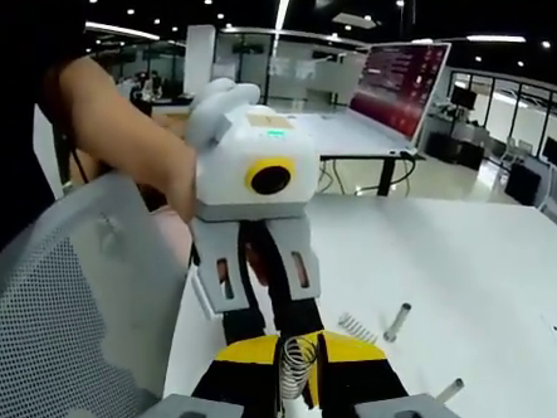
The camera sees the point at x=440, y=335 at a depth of 10.6 inches.
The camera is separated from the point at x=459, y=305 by 12.5 inches.
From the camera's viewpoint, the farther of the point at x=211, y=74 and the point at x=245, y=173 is the point at x=211, y=74.
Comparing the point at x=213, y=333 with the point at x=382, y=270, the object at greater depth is the point at x=382, y=270.
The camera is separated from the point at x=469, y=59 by 170.4 inches.
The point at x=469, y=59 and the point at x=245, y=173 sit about 277.9 inches from each other.
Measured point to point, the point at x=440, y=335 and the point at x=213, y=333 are 11.2 inches apart.
